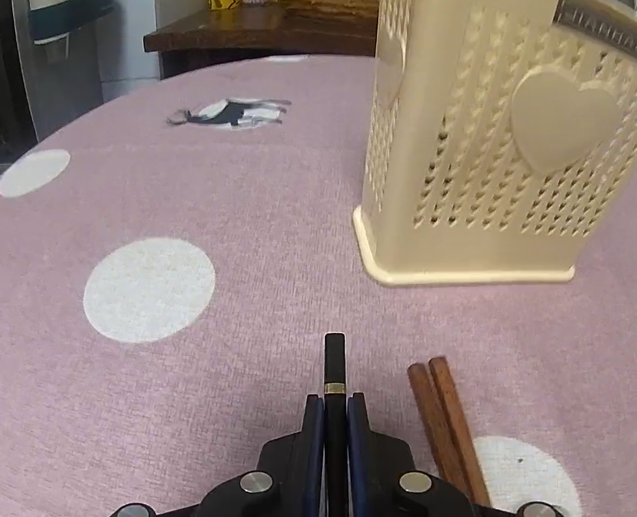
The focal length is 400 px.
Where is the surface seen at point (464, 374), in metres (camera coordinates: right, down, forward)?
(0.063, 0.049, 0.159)

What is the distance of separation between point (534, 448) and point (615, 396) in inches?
2.48

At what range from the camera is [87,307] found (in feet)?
0.569

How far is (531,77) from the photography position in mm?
118

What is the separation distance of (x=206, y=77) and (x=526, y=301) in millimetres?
392

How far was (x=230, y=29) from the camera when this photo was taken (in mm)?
630

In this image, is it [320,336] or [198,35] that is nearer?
[320,336]

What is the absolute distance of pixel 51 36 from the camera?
0.491 meters

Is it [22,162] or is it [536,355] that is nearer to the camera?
[536,355]

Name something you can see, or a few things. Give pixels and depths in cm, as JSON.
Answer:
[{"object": "cream perforated utensil basket", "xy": [504, 153], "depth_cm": 14.5}, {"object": "black chopstick", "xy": [334, 369], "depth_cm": 12.9}, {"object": "pink dotted tablecloth", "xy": [205, 207], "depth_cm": 23.3}]

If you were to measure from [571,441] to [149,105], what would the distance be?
422mm

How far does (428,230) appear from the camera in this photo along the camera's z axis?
0.175 meters

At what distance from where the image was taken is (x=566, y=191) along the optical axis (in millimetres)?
161

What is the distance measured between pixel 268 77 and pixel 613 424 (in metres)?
0.435

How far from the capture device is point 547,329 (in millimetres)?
180

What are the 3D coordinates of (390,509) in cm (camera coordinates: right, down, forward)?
(1.4, 4.9, 6.7)

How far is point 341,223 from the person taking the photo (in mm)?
227

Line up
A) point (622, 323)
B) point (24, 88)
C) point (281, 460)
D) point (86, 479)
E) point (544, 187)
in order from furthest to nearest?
point (24, 88)
point (622, 323)
point (544, 187)
point (86, 479)
point (281, 460)
